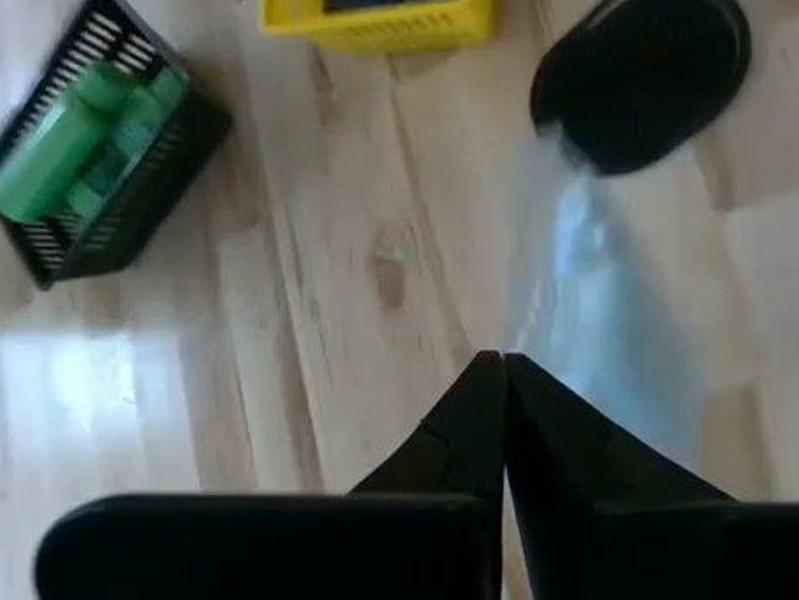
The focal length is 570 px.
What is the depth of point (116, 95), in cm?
30.4
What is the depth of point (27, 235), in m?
0.345
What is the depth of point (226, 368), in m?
0.333
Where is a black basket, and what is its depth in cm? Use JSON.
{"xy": [100, 249], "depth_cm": 33.8}
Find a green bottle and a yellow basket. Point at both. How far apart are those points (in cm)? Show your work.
Green bottle: at (34, 177), depth ≈ 30.9 cm
Yellow basket: at (418, 25), depth ≈ 26.0 cm
Gap across the image ≈ 22.3 cm
Depth gap = 30.9 - 26.0 = 4.9 cm
Straight-line distance = √(gap across the image² + depth gap²) = √(22.3² + 4.9²) = 22.8 cm
